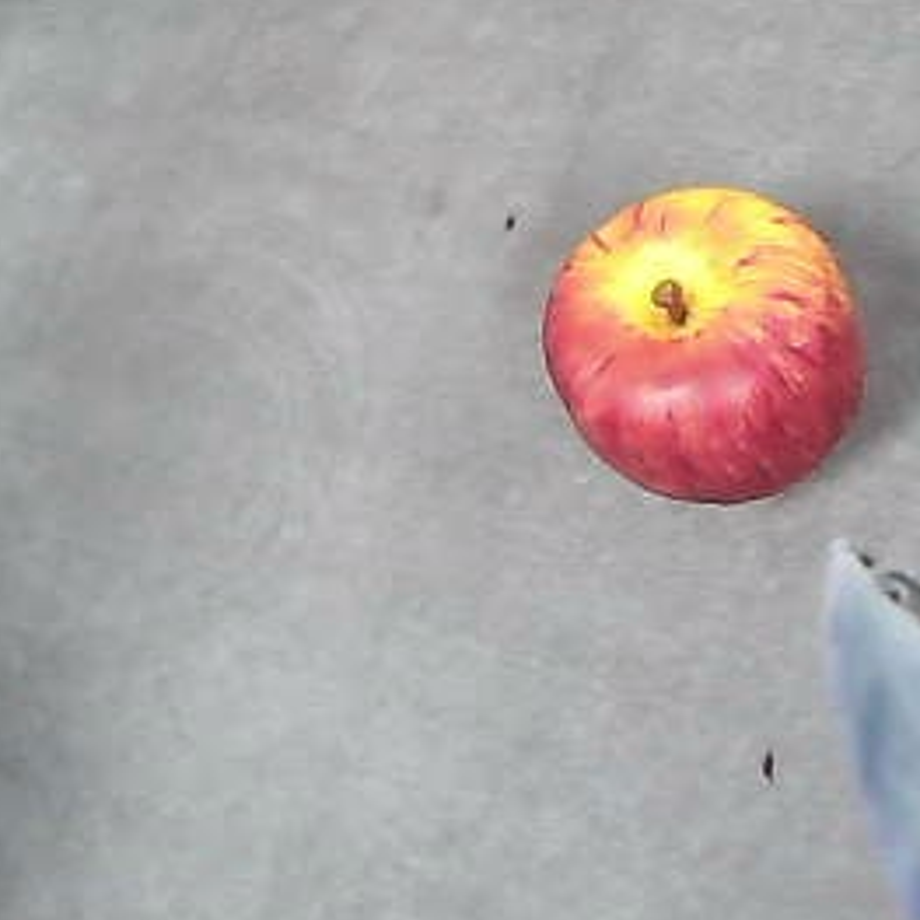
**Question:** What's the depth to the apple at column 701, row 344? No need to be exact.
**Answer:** 35 centimetres

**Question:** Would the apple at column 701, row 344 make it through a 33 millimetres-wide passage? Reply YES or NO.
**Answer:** NO

